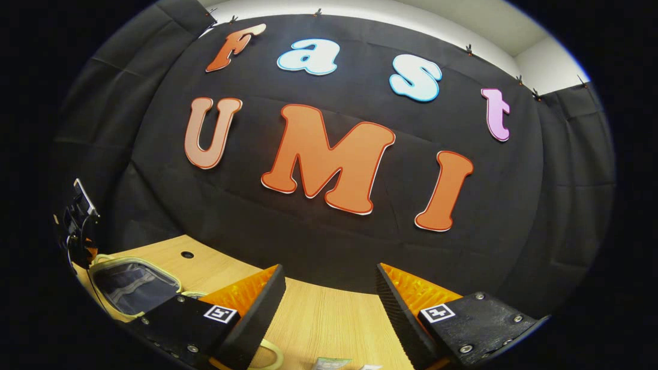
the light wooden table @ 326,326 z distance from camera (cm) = 43.5
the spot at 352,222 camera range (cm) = 59.2
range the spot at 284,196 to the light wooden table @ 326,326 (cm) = 49.8
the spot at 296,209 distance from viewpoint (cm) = 60.2
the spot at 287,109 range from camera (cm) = 56.6
